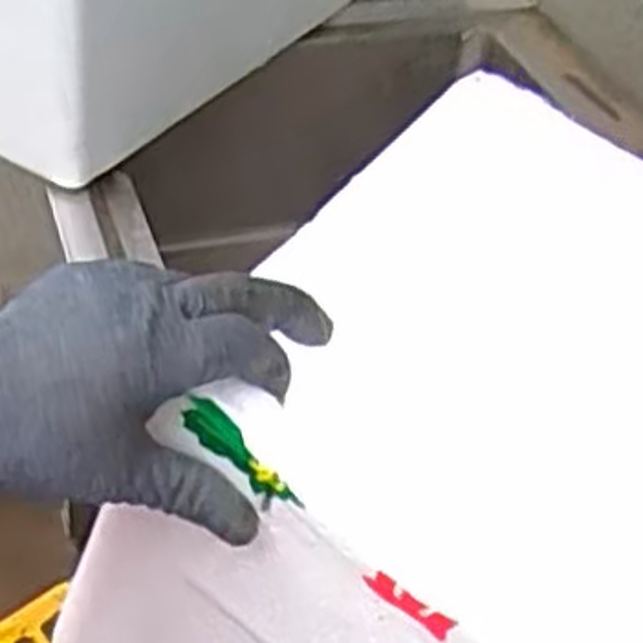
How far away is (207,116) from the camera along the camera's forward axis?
1002 millimetres

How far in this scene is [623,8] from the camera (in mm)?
1118

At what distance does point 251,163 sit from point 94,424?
67.9 cm

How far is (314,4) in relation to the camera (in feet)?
3.57

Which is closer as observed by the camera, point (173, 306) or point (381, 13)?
point (173, 306)

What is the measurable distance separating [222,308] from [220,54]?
0.65 meters

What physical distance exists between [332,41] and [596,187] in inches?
22.40

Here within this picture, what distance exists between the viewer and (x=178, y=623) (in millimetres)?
486

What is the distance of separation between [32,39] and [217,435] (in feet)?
1.78

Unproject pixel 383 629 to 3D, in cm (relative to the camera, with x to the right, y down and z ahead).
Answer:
(2.0, 10.4, 41.0)

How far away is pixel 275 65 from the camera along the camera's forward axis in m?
1.07

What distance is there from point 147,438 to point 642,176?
32.2 centimetres

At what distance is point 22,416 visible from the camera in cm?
37.3

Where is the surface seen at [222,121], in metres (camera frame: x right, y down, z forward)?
(-0.086, -0.174, 1.009)

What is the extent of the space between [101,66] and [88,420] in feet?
1.87

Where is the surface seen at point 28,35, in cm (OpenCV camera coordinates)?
(-21.8, -21.4, 84.8)

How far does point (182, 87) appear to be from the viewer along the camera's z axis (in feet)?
3.21

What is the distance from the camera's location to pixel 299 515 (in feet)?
1.32

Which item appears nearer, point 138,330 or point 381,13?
point 138,330

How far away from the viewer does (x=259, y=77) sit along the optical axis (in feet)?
3.49
